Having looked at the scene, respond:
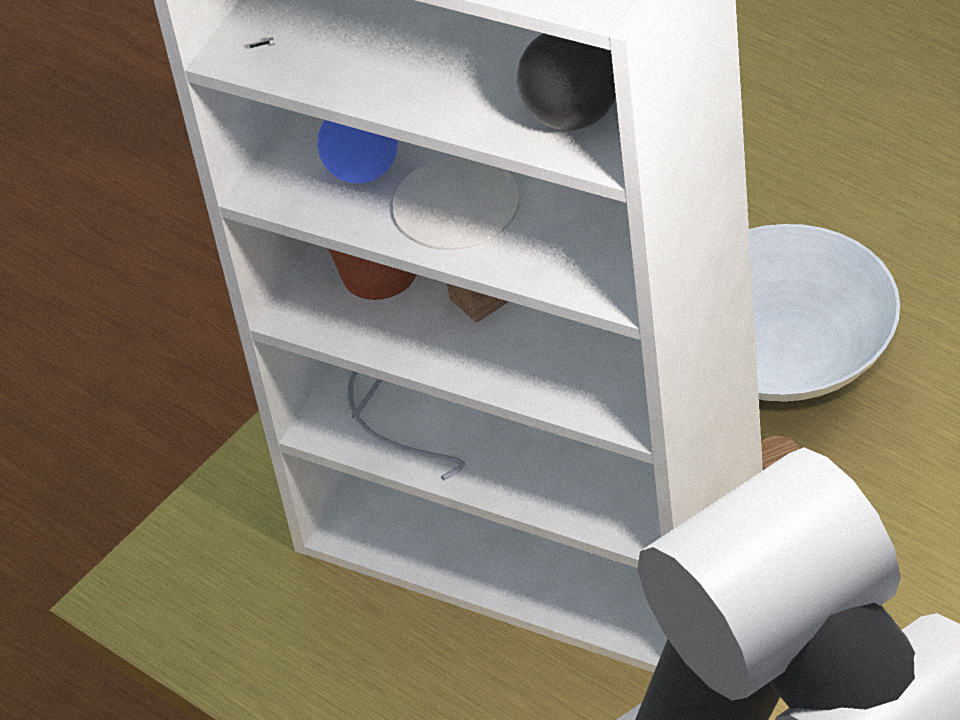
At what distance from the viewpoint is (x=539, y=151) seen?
1.873 meters

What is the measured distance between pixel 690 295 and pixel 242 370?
6.006 feet

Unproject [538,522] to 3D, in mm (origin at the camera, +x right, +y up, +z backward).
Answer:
(44, -122, -2176)

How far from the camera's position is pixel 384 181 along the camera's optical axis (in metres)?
2.059

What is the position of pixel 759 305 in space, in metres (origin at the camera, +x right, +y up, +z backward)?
(0.239, 0.047, -2.481)

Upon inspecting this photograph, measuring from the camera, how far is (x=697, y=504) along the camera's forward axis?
2.128 m

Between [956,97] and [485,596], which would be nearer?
[485,596]

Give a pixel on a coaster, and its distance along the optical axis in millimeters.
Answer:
[455, 203], 2031 millimeters

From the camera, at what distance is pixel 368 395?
2.273 meters

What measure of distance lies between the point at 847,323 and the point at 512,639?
1.365ft

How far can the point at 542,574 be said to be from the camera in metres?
2.309

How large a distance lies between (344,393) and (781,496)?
69.3 cm

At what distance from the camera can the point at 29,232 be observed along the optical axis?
396.6 centimetres

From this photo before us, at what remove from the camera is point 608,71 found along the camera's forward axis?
6.052 ft

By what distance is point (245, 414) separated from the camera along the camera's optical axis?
12.148ft

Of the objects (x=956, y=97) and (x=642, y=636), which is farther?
(x=956, y=97)

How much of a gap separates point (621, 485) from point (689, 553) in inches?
22.07
